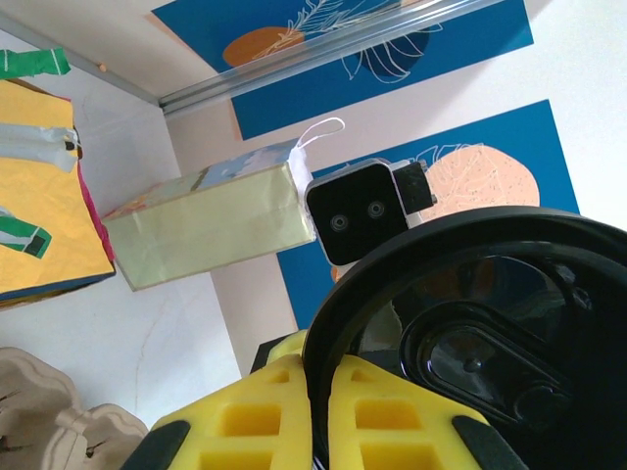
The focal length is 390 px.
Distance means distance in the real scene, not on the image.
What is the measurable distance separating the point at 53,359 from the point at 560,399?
0.447 m

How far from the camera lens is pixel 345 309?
3.13 inches

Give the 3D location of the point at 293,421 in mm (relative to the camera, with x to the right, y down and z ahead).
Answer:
(-3, 31, 63)

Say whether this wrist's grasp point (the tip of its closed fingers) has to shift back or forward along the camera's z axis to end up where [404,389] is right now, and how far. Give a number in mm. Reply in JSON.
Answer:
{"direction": "back", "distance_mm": 20}

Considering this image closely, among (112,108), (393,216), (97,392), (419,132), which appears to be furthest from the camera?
(419,132)

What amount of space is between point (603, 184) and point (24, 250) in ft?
2.987

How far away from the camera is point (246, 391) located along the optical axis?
74 mm

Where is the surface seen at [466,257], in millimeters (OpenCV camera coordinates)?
(30, 4, 75)

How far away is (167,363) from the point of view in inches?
22.30

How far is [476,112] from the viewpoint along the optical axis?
30.46 inches

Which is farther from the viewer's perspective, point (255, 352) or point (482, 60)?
point (255, 352)

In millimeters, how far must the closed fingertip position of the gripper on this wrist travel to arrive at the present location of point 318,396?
10

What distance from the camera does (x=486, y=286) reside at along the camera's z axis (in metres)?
0.093

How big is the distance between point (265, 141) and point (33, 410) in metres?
0.634

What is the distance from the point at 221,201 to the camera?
0.481 m

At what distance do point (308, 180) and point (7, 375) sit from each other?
1.413ft

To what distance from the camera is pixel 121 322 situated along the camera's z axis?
50.0 centimetres

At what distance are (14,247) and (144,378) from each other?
0.393m

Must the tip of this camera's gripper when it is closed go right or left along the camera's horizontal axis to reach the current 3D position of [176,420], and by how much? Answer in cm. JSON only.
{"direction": "left", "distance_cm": 2.4}

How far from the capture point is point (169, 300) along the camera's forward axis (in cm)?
62.2

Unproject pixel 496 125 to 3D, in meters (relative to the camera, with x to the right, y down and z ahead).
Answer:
(0.366, -0.219, 0.769)

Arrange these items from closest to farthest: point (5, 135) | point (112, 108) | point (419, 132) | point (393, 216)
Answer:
1. point (393, 216)
2. point (5, 135)
3. point (112, 108)
4. point (419, 132)

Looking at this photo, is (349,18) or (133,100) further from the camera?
(349,18)

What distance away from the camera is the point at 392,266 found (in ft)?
0.253

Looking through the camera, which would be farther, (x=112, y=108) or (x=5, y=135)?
(x=112, y=108)

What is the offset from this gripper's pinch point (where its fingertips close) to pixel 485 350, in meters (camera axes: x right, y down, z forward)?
(0.042, -0.006, 0.003)

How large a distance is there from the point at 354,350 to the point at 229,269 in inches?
31.18
